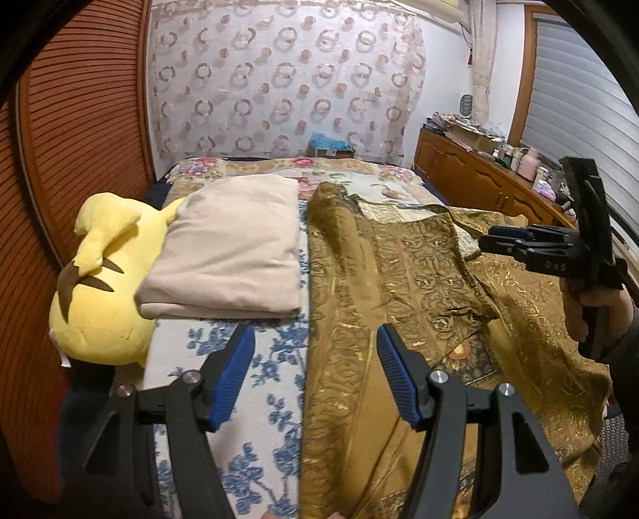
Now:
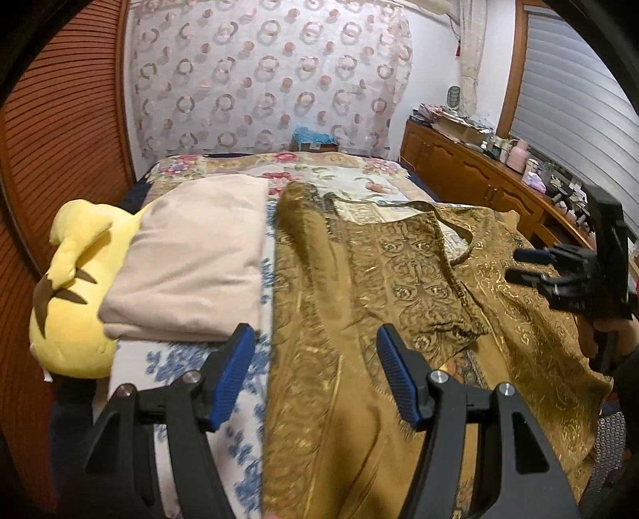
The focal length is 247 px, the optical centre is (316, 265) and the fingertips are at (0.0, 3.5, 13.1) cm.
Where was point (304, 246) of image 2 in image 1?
[336, 238]
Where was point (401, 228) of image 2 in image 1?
[419, 227]
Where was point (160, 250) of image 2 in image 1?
[202, 237]
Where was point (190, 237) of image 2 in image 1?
[231, 226]
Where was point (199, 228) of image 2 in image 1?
[238, 220]
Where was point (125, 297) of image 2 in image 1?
[168, 278]
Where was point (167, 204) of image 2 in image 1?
[204, 198]
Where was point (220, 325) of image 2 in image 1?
[266, 302]
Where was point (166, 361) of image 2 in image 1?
[208, 337]
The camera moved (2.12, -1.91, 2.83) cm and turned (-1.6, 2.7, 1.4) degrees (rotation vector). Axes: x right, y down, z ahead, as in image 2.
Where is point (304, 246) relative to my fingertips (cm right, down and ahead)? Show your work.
In image 1: (336, 238)
Lens distortion: small
With the camera's turn undone = (336, 238) rotated by (1.6, -2.7, -1.4) degrees = (324, 231)
Parallax in x = 324 - 304 = 20 px
Pixels from centre = 324 - 316 = 8 px
Depth = (focal length · move right - pixels from centre · move ahead) / parallax = (247 · 2.12 - 8 · 2.83) / 20 = (523.64 - 22.64) / 20 = 501 / 20 = 25.1 cm
Right of the camera = (x - centre x) · depth / focal length = (304 - 316) · 25.1 / 247 = -1.2 cm
Down from the camera = (y - centre y) · depth / focal length = (246 - 265) · 25.1 / 247 = -1.9 cm
From the fingertips = (right, down, depth) - fingertips = (-1.2, -1.9, 25.1) - (0.0, 3.5, 13.1) = (-1.2, -5.4, 12.0) cm
If I closed now, would that point be between the fingertips? no
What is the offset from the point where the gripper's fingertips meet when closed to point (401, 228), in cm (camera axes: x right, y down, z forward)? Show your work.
In image 1: (419, 227)
Lens distortion: too large to triangulate
Estimated depth ≈ 31.2 cm
Right of the camera ≈ 11.2 cm
Down from the camera ≈ -5.0 cm
From the fingertips = (right, down, depth) - fingertips = (11.2, -5.0, 31.2) - (0.0, 3.5, 13.1) = (11.2, -8.5, 18.1) cm
If I closed now, would that point be between the fingertips? no
